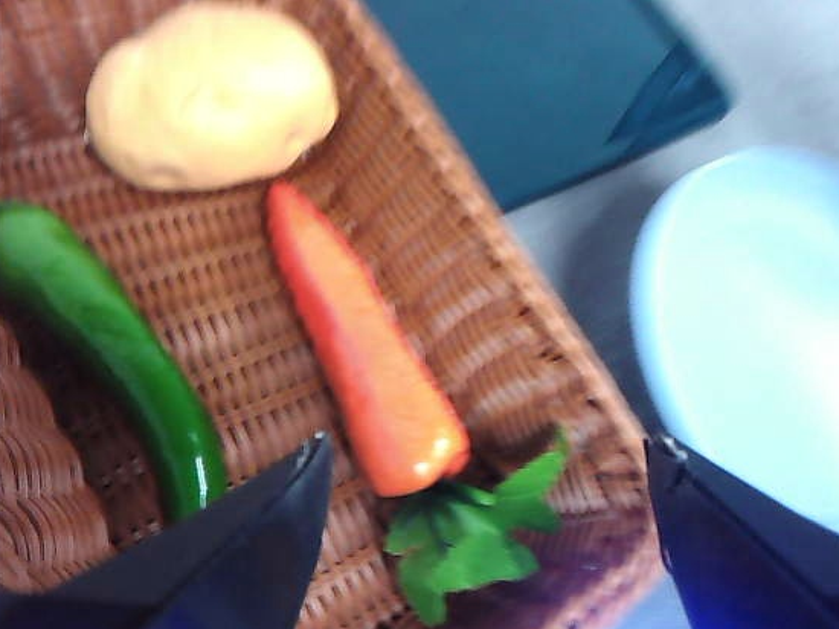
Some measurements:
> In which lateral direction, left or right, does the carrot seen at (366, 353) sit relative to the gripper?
left
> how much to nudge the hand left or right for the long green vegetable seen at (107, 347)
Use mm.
left: 124
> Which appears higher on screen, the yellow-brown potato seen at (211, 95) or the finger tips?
the yellow-brown potato seen at (211, 95)
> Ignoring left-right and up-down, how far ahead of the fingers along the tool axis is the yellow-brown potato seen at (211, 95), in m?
0.143
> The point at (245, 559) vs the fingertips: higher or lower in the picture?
lower
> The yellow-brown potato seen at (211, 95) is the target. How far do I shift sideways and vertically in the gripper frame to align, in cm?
left: 9.9, up: 5.9
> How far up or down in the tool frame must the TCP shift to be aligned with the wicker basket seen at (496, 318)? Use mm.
down: 24
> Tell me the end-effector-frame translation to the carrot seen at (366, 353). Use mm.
left: 45, down: 28, forward: 115
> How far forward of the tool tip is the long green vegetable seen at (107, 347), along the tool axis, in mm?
92
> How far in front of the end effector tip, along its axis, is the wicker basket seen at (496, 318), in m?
0.141
